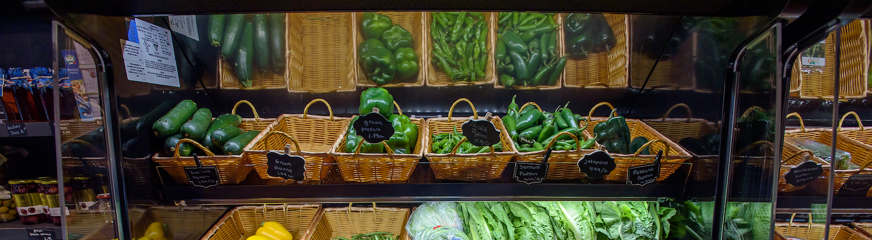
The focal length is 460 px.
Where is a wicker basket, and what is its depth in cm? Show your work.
Location: (636, 158)
Edge pixels: (586, 123), (680, 165)
Size in pixels = √((680 − 586)² + (165 − 123)²) = 103 px
Real size ≈ 27.0 cm
Depth = focal length × real size ÷ size in pixels = 460 × 27.0 ÷ 103 = 120.6 cm
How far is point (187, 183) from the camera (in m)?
1.228
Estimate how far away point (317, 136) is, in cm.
153.0
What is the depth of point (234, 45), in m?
1.461
